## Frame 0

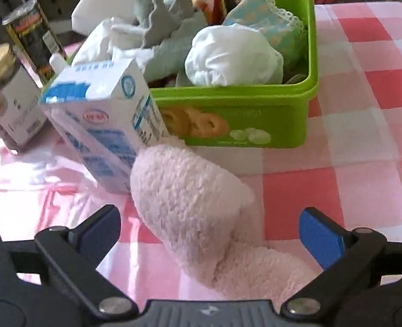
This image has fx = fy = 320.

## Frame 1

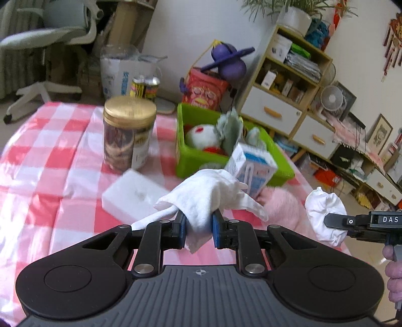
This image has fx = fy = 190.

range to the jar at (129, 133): 249 millimetres.
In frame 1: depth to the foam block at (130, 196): 234 millimetres.
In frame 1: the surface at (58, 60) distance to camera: 999 millimetres.
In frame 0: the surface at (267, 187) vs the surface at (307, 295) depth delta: 170 millimetres.
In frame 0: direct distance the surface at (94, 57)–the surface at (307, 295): 271 millimetres.
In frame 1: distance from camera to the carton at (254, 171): 273 millimetres.
